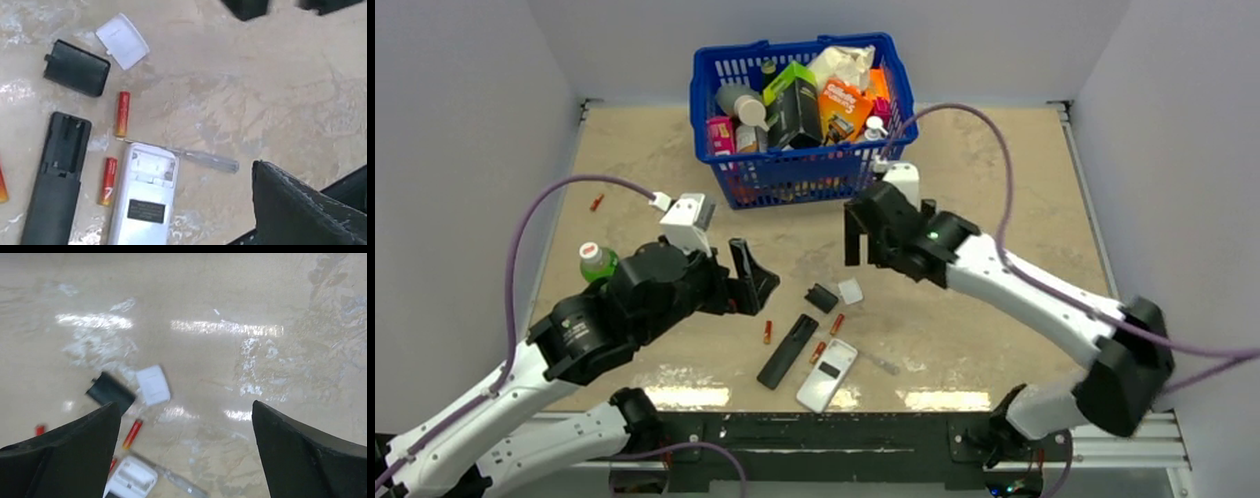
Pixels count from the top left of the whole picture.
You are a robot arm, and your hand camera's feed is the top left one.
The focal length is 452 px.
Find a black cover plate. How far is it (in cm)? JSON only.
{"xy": [77, 67], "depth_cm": 41.1}
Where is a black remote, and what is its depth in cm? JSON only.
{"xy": [50, 202], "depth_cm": 37.5}
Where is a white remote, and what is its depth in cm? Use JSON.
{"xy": [139, 218], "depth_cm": 40.2}
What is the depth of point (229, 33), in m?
0.514
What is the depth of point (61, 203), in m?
0.379
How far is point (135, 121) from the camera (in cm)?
43.9
